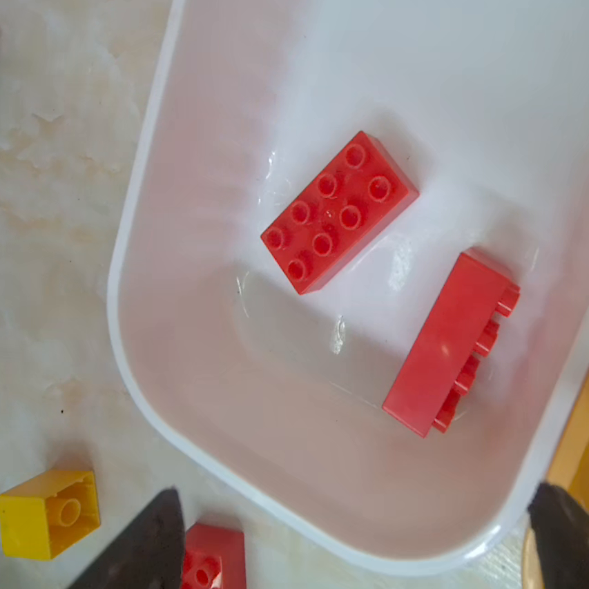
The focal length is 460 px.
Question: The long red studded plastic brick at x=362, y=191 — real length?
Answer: The object referred to as the long red studded plastic brick at x=362, y=191 is roughly 6.2 cm long.

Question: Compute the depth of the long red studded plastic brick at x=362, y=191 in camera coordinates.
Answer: The long red studded plastic brick at x=362, y=191 is at a depth of 18.9 cm.

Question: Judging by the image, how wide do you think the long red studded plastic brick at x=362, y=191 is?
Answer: The estimated width of the long red studded plastic brick at x=362, y=191 is 3.5 cm.

